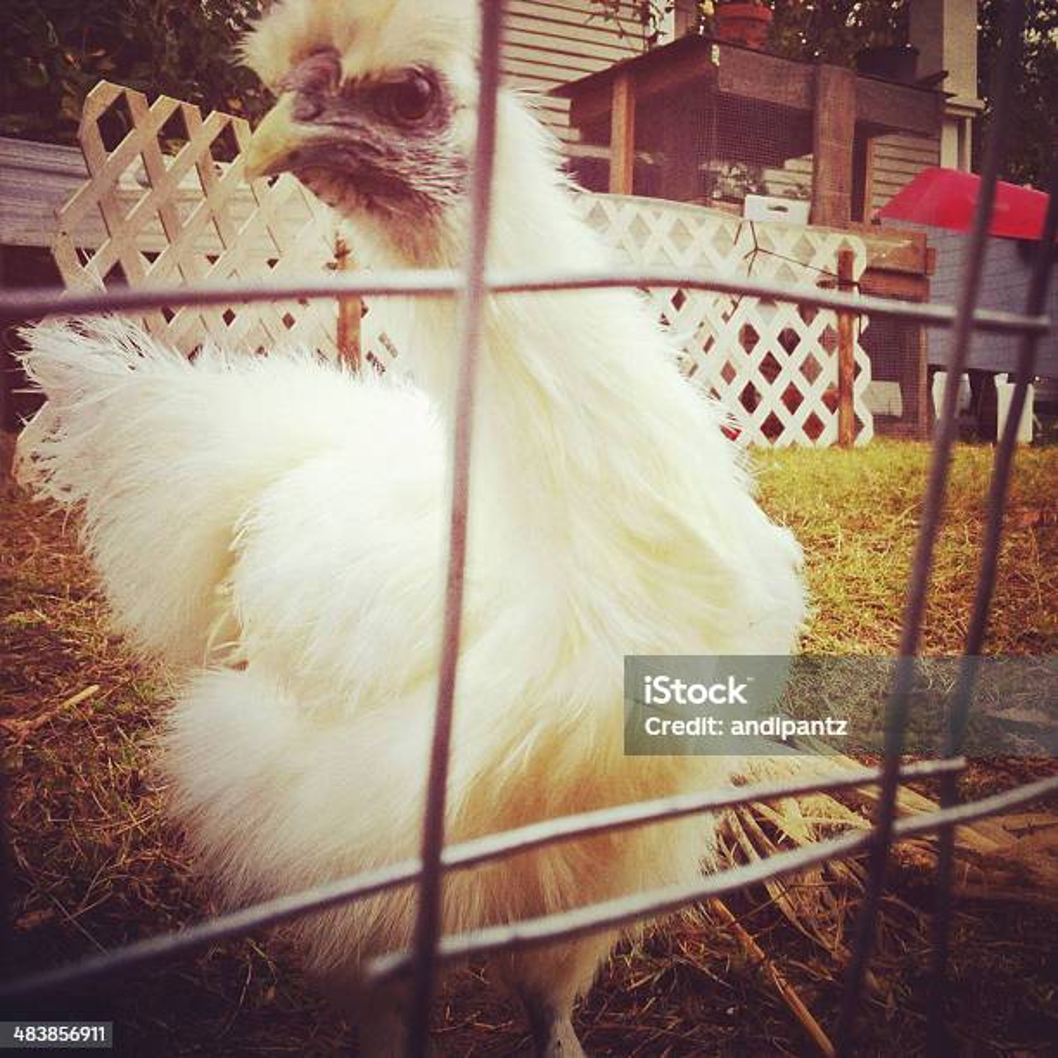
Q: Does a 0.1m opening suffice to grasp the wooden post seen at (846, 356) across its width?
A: yes
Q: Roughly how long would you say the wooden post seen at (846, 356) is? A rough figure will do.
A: 0.6m
